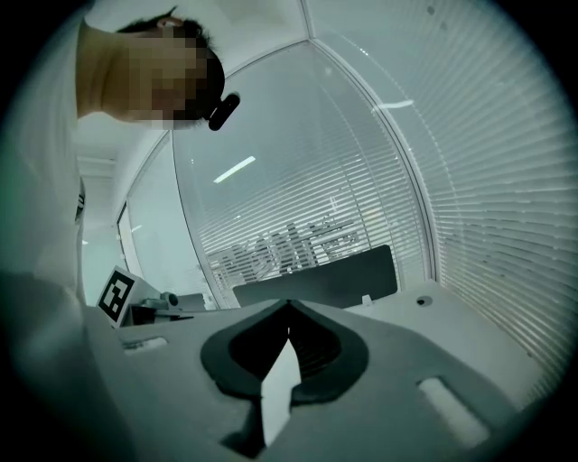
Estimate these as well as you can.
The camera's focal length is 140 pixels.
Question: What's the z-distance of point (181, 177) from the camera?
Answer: 0.737 meters

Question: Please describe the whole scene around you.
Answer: You are in a bright room with large windows, and horizontal blinds cover much of the glass, with what look like buildings visible beyond. A person with dark hair and a pale top leans in from the left, near a black-and-white square marker. A dark panel stands at the back by a pale surface, and your dark gripper is in the foreground.

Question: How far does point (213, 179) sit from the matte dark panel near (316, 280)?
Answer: 0.744 meters

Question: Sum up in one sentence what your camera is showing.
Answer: A fisheye view of a bright office-like room with window blinds, a dark panel by a pale table, and a person leaning in at the left, with a dark gripper in the foreground.

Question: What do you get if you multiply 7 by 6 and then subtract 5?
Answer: You get 37.

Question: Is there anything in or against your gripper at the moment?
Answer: A thin, pointed white piece appears between the dark jaws, though it's unclear whether it is being held or is part of the gripper.

